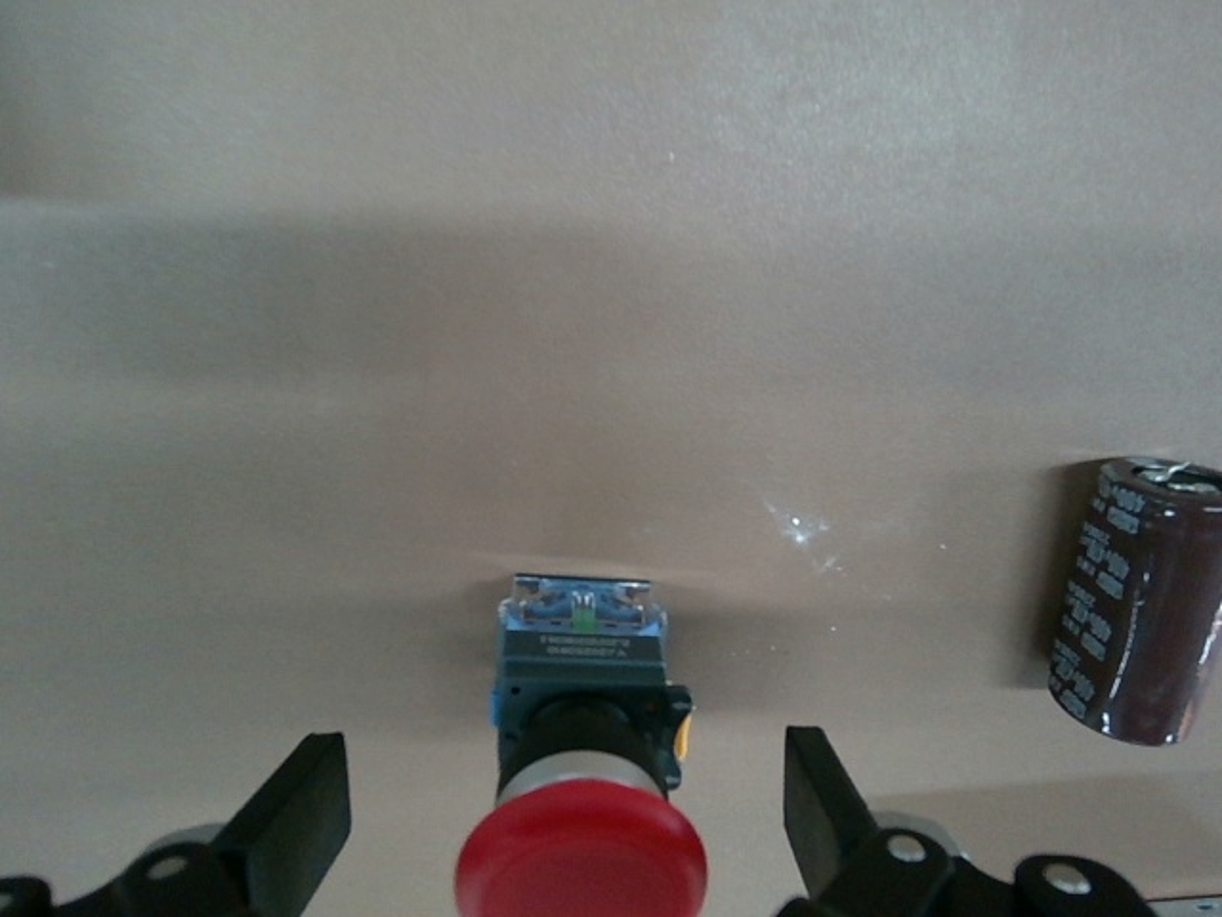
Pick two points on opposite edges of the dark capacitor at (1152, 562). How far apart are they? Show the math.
Actual size ≈ 6.4 cm
Opposite edges: (1114, 738), (1174, 463)
Apparent size = √((1174 − 1114)² + (738 − 463)²) = 281 px
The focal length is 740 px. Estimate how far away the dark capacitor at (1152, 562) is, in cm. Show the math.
Depth = focal length × actual size ÷ apparent size = 740 × 6.4 ÷ 281 = 16.9 cm
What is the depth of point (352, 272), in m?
0.149
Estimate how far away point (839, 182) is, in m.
0.149
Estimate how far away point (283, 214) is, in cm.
14.4
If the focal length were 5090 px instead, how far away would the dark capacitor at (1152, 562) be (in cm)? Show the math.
Depth = focal length × actual size ÷ apparent size = 5090 × 6.4 ÷ 281 = 115.9 cm
